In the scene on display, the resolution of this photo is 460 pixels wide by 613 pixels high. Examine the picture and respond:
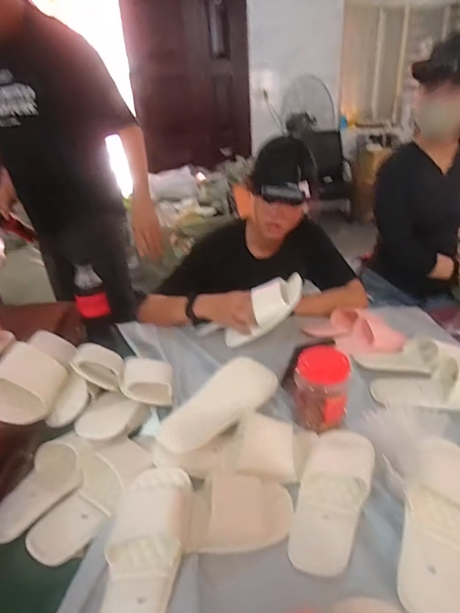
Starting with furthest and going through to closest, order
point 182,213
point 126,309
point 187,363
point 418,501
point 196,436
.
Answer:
1. point 182,213
2. point 126,309
3. point 187,363
4. point 196,436
5. point 418,501

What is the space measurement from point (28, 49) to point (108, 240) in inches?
22.34

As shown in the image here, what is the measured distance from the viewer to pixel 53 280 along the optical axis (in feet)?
5.676

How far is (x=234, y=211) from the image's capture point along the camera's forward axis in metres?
2.370

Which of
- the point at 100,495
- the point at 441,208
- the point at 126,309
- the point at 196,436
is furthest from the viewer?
the point at 126,309

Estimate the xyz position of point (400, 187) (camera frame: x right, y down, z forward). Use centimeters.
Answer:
(51.7, -35.8, 123.6)

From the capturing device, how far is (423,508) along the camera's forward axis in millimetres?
496

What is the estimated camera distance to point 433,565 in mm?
454

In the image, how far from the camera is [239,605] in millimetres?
446

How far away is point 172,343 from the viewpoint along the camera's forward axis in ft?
3.332

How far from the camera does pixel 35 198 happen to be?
1.447m

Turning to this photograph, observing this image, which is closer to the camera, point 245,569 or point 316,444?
point 245,569

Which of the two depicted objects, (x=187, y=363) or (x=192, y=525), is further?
(x=187, y=363)

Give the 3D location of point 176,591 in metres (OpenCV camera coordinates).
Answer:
(-0.063, 0.341, 0.467)

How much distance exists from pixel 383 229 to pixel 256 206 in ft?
1.601

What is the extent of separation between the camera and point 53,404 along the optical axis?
71.8 centimetres

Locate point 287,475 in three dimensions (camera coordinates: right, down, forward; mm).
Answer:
(88, 257, 596)

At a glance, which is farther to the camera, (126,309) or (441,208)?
(126,309)

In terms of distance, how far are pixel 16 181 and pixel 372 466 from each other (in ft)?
4.588

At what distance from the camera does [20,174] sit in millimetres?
1425

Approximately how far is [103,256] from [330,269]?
0.787 meters

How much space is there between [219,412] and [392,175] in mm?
940

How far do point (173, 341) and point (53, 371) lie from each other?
0.332 m
